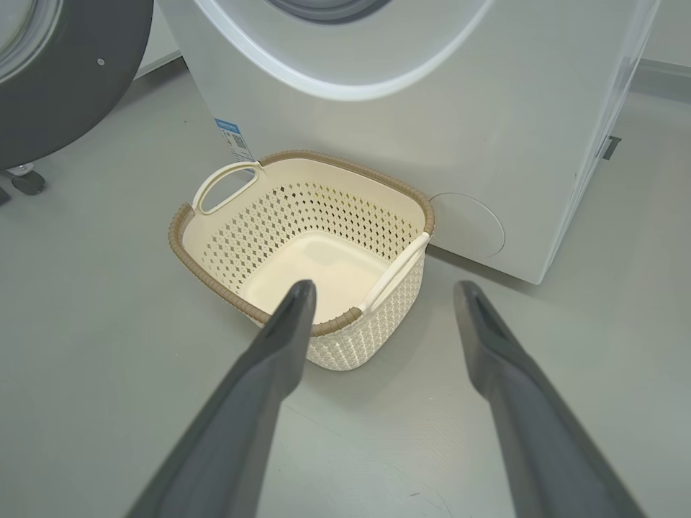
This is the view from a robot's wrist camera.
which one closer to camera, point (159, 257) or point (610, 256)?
It looks like point (610, 256) is nearer.

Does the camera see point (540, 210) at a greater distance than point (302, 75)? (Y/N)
N

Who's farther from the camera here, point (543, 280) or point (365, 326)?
Point (543, 280).

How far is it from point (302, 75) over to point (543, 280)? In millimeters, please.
414 mm or so.

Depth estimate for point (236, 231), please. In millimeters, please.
518 mm, roughly.

